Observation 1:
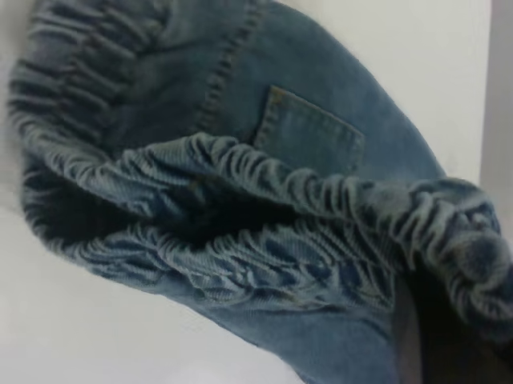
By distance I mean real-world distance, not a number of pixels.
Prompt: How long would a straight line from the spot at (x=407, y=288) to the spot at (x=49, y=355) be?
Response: 18.5 cm

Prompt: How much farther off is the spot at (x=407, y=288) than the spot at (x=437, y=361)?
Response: 2.9 cm

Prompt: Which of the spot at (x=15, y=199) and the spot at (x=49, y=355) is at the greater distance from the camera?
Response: the spot at (x=49, y=355)

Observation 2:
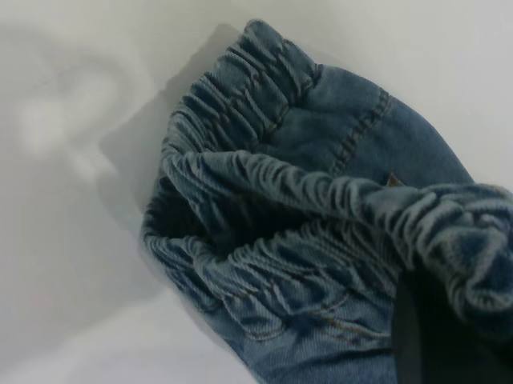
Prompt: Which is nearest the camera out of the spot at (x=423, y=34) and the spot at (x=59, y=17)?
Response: the spot at (x=59, y=17)

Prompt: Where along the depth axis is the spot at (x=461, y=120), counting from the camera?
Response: 32.8 cm

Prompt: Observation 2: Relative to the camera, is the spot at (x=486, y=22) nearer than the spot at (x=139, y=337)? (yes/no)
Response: no

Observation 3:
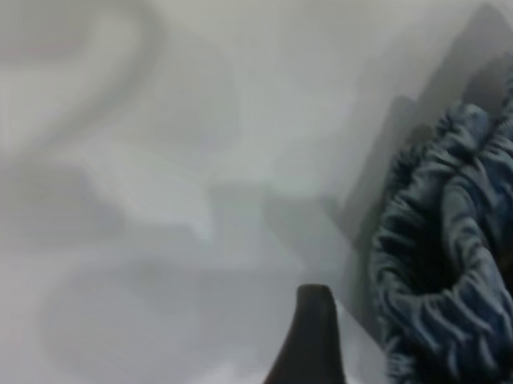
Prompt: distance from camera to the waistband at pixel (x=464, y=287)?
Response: 14.6 cm

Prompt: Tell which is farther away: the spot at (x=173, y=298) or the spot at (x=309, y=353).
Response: the spot at (x=173, y=298)

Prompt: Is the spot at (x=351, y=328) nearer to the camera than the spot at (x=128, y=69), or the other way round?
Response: the spot at (x=128, y=69)

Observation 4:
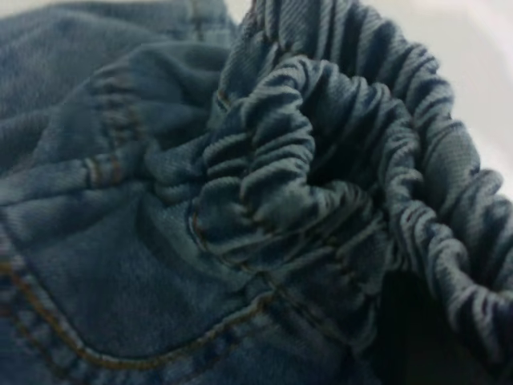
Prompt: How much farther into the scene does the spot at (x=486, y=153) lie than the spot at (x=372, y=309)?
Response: 17.6 cm

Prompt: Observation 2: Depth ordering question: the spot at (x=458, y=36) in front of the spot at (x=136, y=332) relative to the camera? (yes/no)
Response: no

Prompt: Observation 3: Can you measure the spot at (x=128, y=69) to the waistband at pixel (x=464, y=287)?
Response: 10.1 cm

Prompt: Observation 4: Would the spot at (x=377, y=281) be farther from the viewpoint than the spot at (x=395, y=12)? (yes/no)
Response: no

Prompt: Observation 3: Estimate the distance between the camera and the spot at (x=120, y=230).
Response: 14.4 cm

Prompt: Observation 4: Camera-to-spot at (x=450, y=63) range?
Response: 32.4 cm

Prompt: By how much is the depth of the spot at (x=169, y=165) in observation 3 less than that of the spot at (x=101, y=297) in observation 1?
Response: 9.1 cm

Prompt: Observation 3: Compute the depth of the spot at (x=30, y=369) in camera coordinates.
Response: 13.5 cm

